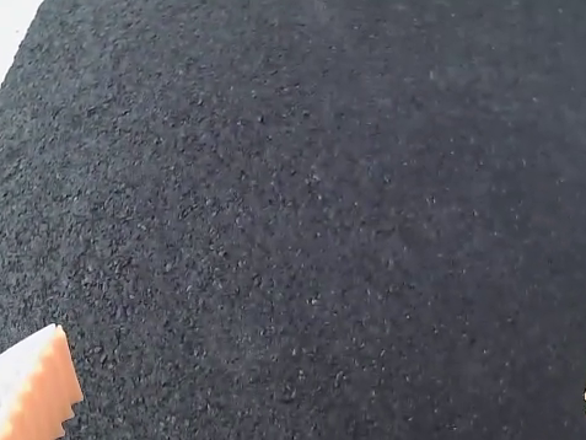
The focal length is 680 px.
Which one is farther, camera-wise: pixel (365,220) or pixel (356,436)? Pixel (365,220)
How much is the distance from pixel (167,119) to pixel (140,391)? Use cm. 9.6cm
depth from camera for pixel (167,119)
Use cm. 23.3cm
Which is nearer to the camera, would you say: pixel (274,366) or pixel (58,336)? Pixel (58,336)
What's the camera's distance to pixel (140,391)? Use cm. 19.0cm
What's the camera's distance to pixel (208,146)? Use cm. 22.8cm
